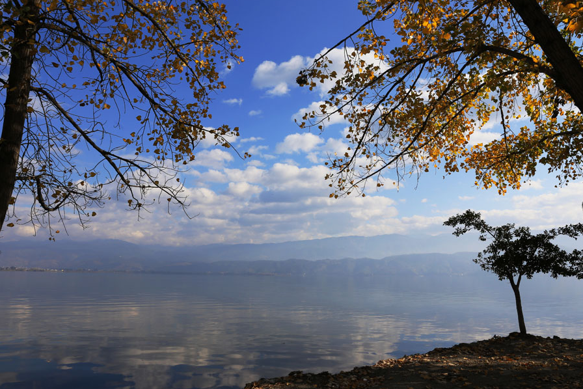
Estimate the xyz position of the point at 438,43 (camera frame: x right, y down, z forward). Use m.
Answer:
(3.65, -3.74, 9.11)

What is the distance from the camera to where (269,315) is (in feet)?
147

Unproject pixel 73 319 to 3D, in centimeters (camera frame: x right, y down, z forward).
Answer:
(-2335, 1344, 3918)

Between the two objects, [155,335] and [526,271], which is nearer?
[526,271]

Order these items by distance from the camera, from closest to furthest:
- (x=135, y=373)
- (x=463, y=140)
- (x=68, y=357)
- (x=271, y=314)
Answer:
1. (x=463, y=140)
2. (x=135, y=373)
3. (x=68, y=357)
4. (x=271, y=314)

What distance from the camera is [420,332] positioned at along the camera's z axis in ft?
106

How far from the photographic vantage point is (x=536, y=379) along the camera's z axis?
1006 centimetres

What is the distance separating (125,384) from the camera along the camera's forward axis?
16944 mm

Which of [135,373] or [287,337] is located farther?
[287,337]

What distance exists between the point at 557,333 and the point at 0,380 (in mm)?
41376

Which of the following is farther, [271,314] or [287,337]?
[271,314]

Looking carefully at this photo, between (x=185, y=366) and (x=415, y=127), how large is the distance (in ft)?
56.4

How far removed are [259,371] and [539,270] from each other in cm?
1564

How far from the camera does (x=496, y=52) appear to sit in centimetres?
874

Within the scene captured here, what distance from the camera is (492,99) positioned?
12.3m

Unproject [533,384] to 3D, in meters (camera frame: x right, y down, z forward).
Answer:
(6.35, 5.00, 9.61)

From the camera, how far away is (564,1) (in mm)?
4761

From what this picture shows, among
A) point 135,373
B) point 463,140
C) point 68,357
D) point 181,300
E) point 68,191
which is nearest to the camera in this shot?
point 68,191

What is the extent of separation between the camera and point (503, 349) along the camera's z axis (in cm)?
1490

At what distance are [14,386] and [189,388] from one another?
8480mm

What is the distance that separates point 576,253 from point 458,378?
1289 cm

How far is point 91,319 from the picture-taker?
131 feet

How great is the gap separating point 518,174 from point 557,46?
9.95 m
